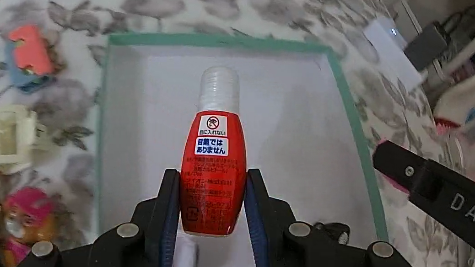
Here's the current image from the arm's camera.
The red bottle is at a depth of 0.11 metres.
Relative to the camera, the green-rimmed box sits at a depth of 0.24 metres.
